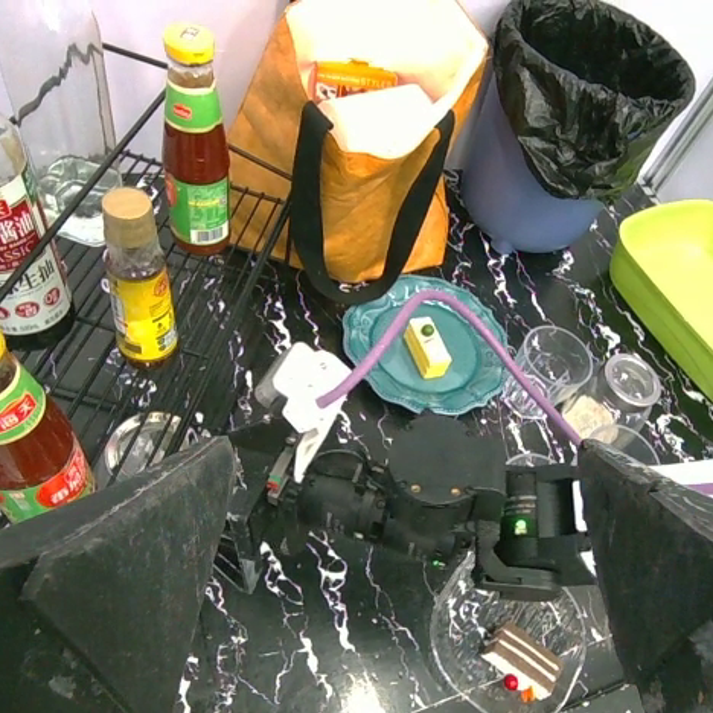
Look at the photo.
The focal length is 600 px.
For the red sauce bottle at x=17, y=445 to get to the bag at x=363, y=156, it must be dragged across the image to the right.
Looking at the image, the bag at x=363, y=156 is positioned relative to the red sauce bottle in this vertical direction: up.
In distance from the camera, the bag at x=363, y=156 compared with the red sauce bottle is farther.
